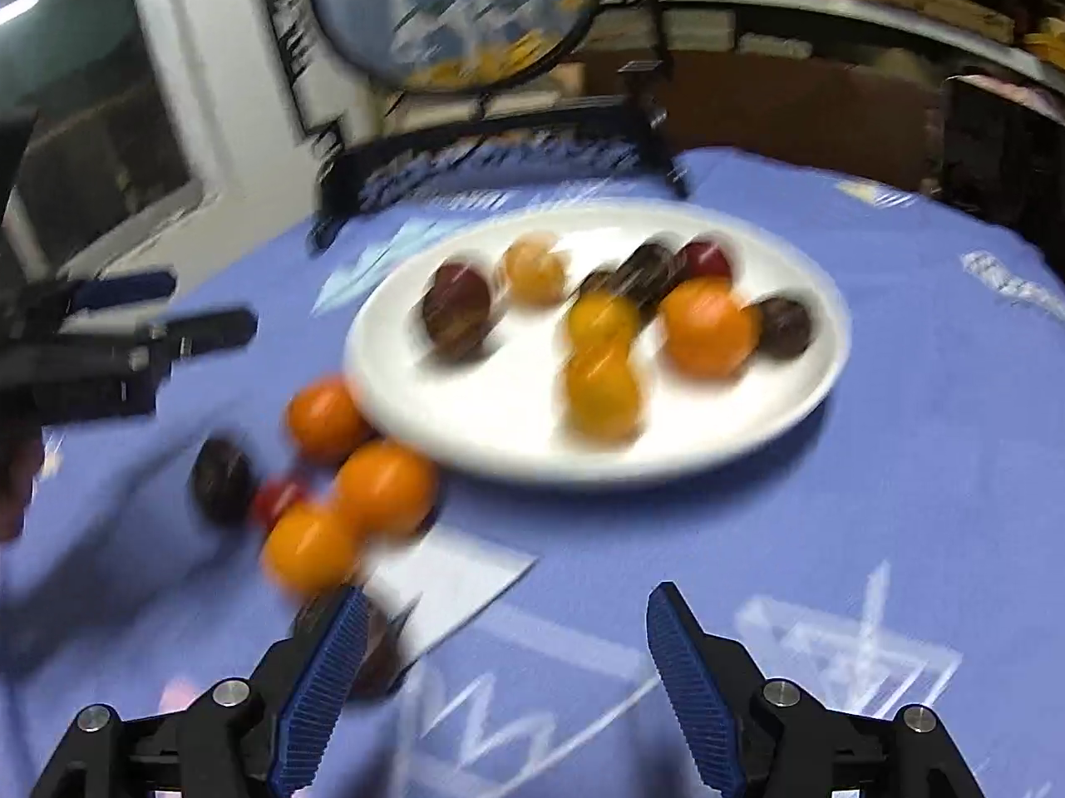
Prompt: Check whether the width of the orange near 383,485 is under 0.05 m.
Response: Yes.

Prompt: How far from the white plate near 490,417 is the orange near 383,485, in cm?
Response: Roughly 6.7 cm.

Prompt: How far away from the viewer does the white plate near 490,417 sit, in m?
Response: Roughly 0.232 m.

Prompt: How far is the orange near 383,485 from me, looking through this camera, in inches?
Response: Roughly 7.3 in.

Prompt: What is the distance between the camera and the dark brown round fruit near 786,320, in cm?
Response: Roughly 21.2 cm.

